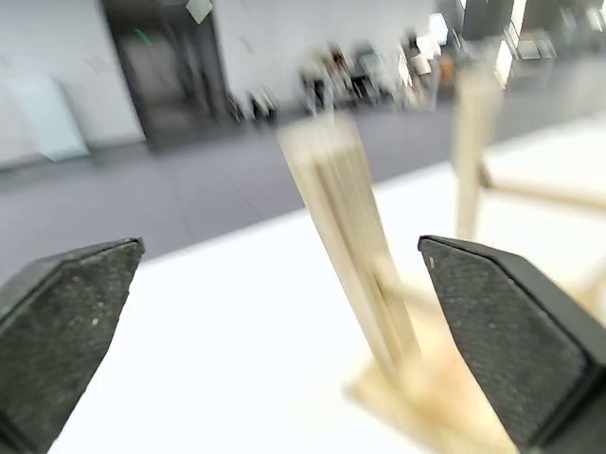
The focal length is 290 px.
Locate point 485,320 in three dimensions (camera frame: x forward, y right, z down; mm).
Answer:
(69, 44, 19)

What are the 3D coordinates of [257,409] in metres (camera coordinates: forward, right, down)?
(0.259, -0.040, 0.153)

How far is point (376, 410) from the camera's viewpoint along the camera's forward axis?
236 millimetres

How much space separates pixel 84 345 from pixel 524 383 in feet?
0.323

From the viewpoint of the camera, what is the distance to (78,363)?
6.8 centimetres

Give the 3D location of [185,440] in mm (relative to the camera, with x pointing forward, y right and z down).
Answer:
(246, -100, 172)

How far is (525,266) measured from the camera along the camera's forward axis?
6.4 centimetres

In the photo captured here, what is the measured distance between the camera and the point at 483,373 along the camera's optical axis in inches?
2.83

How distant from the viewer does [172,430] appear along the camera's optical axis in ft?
0.833

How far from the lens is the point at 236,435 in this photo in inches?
9.53

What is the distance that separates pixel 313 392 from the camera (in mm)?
263

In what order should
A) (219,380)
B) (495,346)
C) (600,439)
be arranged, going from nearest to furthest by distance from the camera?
(600,439) < (495,346) < (219,380)

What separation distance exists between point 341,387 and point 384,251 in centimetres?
14.9

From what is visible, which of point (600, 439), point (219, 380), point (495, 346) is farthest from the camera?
point (219, 380)

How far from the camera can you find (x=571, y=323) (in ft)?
0.161

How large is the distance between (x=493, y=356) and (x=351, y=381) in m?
0.224

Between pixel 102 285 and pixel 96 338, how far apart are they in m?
0.014

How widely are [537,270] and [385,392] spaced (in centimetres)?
22.2

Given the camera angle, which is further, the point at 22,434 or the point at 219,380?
the point at 219,380

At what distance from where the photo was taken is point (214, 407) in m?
0.267

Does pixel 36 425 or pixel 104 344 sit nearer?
pixel 36 425

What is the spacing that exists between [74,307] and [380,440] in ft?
0.759

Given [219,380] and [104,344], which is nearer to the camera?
[104,344]
